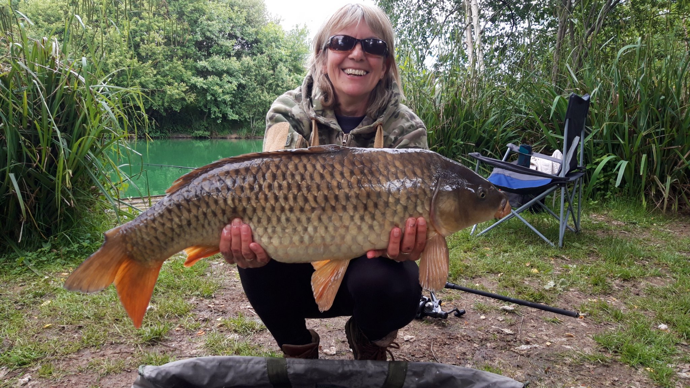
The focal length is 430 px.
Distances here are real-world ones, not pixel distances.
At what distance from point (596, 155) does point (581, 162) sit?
949 millimetres

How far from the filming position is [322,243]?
1094mm

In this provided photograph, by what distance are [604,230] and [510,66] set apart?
234cm

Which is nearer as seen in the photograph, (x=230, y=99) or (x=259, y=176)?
(x=259, y=176)

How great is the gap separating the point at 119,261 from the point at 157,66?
20053mm

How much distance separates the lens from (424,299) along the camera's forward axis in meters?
1.90

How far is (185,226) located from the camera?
1087 mm

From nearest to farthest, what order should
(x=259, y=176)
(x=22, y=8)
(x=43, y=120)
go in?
(x=259, y=176) < (x=43, y=120) < (x=22, y=8)

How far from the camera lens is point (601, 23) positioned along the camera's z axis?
4359 mm

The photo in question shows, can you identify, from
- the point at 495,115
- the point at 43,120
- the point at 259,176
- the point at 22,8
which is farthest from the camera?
the point at 22,8

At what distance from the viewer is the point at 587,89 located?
4.06 metres

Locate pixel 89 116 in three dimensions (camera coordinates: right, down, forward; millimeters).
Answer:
(-1534, -466, 2592)

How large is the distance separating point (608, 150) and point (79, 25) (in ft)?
14.2

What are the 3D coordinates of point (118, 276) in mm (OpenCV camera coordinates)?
(-568, 206, 1082)

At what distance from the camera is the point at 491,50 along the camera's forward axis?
5238mm

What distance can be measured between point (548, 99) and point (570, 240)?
1.89m

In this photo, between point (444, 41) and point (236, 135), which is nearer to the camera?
point (444, 41)

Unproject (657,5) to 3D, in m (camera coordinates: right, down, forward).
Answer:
(3.76, -2.27, 5.20)

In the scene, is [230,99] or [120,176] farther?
[230,99]

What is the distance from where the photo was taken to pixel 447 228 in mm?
1147

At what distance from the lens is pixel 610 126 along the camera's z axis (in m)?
3.86

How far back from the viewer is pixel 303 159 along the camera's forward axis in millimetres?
1113

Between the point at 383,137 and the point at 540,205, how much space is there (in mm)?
2627
